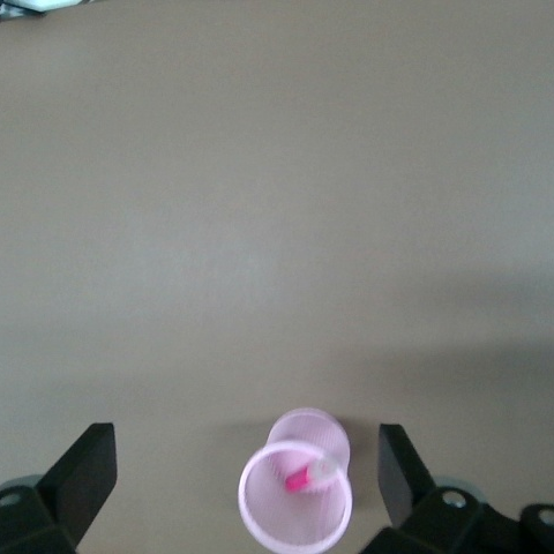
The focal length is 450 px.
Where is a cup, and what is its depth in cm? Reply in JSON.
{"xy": [296, 508], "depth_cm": 40.8}
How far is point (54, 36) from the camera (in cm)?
48.5
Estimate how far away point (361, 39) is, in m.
0.426
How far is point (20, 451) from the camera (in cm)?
50.3
